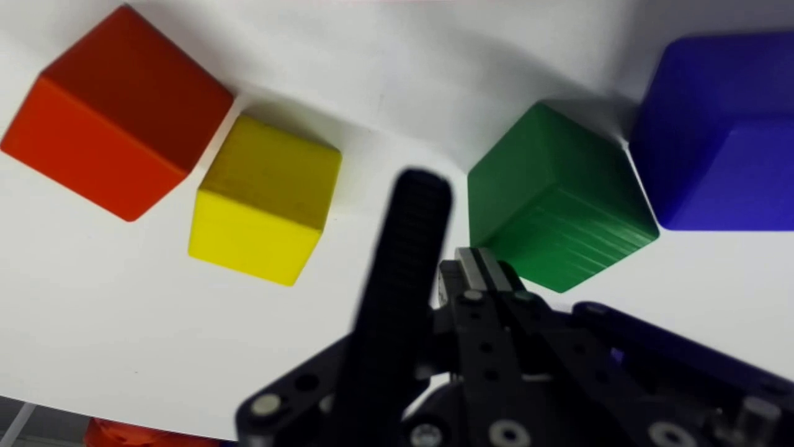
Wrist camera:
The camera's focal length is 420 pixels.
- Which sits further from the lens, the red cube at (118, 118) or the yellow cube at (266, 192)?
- the yellow cube
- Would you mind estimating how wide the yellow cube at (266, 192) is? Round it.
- 5 cm
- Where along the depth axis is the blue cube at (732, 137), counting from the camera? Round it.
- 12 cm
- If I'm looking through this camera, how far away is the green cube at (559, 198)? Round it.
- 14 cm
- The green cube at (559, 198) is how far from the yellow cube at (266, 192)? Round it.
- 11 cm
